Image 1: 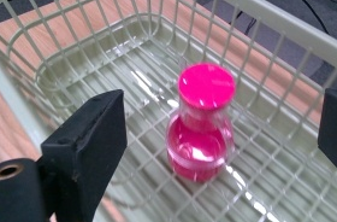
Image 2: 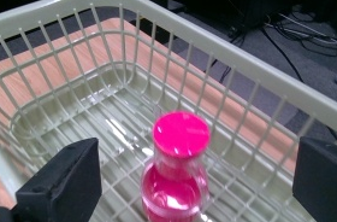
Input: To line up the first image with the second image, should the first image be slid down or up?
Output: Down.
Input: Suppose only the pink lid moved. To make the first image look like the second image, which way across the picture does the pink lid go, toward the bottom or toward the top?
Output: Toward the bottom.
